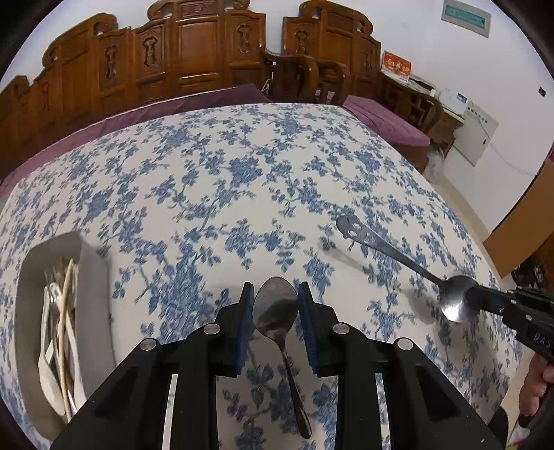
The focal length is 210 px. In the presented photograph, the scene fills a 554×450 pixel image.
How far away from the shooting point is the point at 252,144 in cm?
33.9

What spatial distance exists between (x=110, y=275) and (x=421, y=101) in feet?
4.73

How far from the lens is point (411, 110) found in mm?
911

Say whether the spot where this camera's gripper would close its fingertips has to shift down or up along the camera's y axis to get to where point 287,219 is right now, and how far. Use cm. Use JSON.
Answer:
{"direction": "up", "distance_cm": 5.3}

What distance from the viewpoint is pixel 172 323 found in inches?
6.34

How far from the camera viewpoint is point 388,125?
751 millimetres

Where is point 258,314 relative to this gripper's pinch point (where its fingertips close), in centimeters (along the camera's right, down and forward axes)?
(-1.0, 1.2, -1.1)

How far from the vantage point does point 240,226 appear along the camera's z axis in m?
0.23

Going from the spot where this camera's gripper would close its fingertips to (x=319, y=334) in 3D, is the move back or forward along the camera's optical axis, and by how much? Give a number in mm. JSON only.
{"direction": "back", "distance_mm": 54}

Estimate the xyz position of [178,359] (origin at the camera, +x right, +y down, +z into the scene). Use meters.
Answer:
(-0.038, 0.048, 0.065)

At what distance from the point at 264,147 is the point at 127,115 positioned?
83.9 centimetres

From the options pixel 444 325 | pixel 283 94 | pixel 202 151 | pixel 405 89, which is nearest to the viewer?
pixel 444 325

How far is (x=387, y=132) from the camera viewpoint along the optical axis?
28.55 inches

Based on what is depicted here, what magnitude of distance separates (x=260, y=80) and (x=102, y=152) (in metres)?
0.92

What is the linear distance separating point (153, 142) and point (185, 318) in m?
0.34

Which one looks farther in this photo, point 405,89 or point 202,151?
point 405,89

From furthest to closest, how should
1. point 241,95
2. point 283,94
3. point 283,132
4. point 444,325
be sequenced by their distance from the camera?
1. point 241,95
2. point 283,94
3. point 283,132
4. point 444,325

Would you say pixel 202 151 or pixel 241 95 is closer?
pixel 202 151

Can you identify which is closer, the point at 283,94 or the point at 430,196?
the point at 430,196

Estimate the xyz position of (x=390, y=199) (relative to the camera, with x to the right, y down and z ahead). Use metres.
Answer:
(0.178, -0.057, 0.295)

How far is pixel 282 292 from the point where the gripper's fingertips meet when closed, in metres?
0.01

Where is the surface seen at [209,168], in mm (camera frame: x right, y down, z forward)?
(-98, -98, 290)

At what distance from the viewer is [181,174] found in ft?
0.91

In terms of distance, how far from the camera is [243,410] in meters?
0.12

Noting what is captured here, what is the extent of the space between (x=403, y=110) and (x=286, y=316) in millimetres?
1388

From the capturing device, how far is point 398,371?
5.2cm

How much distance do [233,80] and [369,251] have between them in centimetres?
108.1
